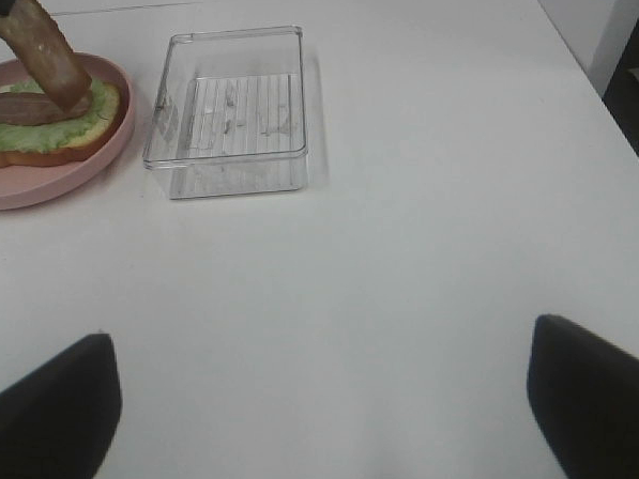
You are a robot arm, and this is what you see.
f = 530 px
the surface at (x=239, y=386) or the surface at (x=41, y=24) nearer to camera
Answer in JSON.
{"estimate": "surface at (x=239, y=386)"}
How far off is the surface at (x=375, y=139) from whoever took this picture (mm)? No need to be exact. Answer in JSON.
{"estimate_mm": 499}
Give me the depth of the surface at (x=155, y=191). (in mm) No need to be exact. Answer in JSON.
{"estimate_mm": 473}
distance the surface at (x=445, y=334) and the surface at (x=239, y=386)
(in mm) No need to be exact. Answer in JSON.
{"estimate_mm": 145}
How far off is the surface at (x=160, y=472) from whoever took this picture (mm)? No need to be exact. Answer in JSON.
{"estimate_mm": 331}
Range to the surface at (x=445, y=334) (mm)? No need to be exact. Answer in JSON.
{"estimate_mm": 375}
